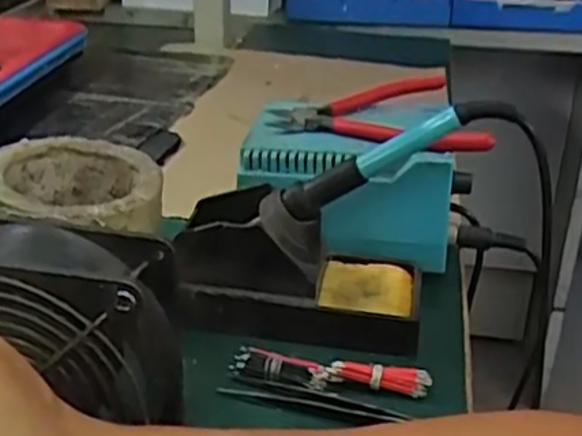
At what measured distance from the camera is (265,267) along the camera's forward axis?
17.60 inches

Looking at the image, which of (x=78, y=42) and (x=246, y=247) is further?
(x=78, y=42)

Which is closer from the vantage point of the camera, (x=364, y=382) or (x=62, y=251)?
(x=62, y=251)

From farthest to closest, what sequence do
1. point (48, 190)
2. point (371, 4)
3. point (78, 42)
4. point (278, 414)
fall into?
1. point (371, 4)
2. point (78, 42)
3. point (48, 190)
4. point (278, 414)

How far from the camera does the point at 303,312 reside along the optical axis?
0.453m

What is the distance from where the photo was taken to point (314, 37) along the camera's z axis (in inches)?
51.62

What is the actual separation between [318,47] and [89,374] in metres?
1.103

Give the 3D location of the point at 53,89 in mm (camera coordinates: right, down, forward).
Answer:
(-258, -140, 841)

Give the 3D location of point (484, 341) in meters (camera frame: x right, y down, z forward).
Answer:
(0.470, 0.300, 1.864)

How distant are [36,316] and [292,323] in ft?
0.629

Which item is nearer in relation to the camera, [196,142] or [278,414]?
[278,414]

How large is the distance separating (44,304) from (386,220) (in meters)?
0.269

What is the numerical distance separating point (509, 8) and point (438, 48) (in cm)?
13.6

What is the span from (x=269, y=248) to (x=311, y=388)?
0.083 m

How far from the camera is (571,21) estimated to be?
4.365 ft

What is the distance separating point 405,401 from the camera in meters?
0.414

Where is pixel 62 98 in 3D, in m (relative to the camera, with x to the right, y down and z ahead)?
(-0.243, -0.126, 0.818)

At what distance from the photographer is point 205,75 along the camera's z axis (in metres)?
0.902

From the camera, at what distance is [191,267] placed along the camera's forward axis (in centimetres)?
45.2

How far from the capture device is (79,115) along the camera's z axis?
2.499ft

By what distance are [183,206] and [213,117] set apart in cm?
10.0

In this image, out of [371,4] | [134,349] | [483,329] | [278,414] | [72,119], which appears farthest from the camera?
[483,329]

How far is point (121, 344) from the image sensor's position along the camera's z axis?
0.958 ft
